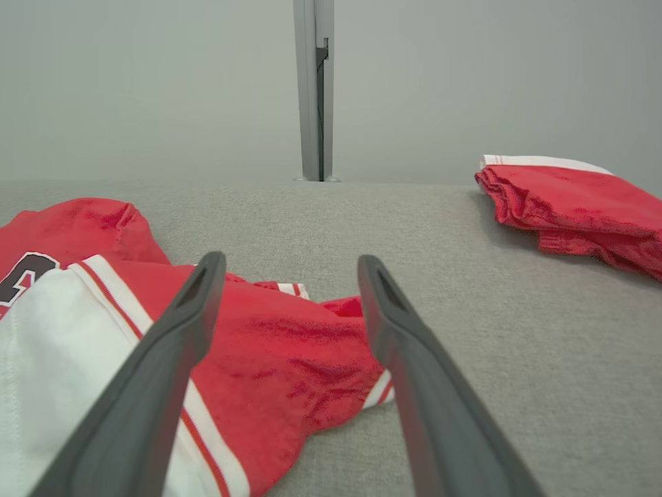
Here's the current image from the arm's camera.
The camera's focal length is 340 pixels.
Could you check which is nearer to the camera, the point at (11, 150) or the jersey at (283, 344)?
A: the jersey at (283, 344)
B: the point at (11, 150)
A
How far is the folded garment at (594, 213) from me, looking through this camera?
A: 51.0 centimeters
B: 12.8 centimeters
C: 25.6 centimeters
C
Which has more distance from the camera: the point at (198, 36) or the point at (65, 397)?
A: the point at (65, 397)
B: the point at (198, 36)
B
